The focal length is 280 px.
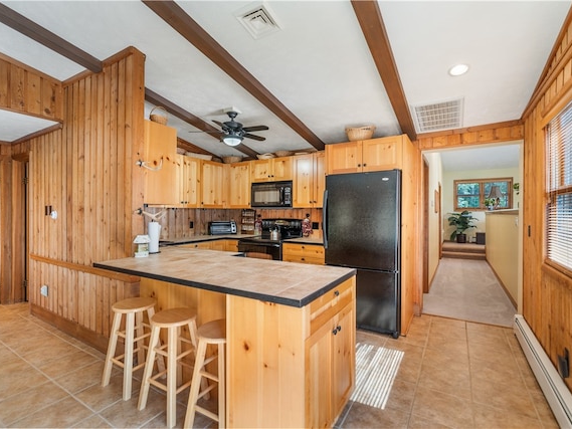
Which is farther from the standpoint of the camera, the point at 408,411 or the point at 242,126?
the point at 242,126

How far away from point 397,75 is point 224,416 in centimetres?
270

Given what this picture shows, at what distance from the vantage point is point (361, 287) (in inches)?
124

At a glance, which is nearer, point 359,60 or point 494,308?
point 359,60

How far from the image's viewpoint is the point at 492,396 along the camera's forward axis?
2016 millimetres

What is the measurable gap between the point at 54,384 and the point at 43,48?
276cm

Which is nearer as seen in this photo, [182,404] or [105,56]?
[182,404]

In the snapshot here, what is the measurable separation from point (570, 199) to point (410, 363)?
171 centimetres

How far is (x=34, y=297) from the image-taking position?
11.4 ft

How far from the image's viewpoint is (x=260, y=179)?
4607 mm

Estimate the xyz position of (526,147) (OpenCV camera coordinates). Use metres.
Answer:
(2.44, -0.68, 2.90)

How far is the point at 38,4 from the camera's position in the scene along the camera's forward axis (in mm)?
2011

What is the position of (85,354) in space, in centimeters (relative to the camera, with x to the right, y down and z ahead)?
(-184, 128, 259)

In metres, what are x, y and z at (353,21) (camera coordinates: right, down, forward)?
(0.46, -1.31, 1.93)

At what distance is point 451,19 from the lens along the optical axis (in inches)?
71.5

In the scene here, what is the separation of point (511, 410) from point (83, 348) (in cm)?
351

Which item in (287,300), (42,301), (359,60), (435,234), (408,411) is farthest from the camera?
(435,234)

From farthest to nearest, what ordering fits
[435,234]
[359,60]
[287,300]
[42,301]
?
[435,234], [42,301], [359,60], [287,300]

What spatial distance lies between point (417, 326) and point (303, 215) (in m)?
2.22

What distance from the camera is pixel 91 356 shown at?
256cm

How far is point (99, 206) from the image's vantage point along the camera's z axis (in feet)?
8.71

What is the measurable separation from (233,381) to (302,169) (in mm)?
3158

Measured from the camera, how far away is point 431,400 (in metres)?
1.97
